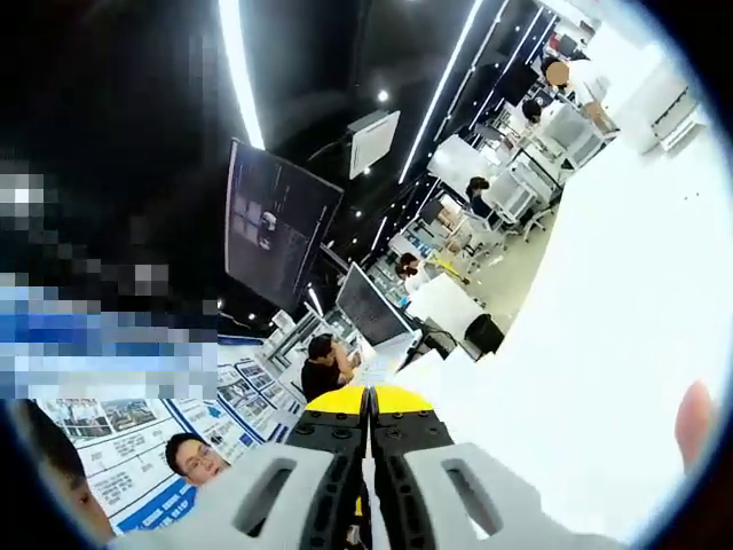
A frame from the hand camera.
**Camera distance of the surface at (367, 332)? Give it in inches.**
33 in.

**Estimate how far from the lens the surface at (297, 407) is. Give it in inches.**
Depth: 137 in.

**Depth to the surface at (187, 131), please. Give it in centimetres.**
It's 124 cm away.

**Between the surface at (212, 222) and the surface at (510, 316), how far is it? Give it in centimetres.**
roughly 320 cm

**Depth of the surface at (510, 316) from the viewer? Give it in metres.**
It's 1.93 m away.

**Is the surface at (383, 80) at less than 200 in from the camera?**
yes

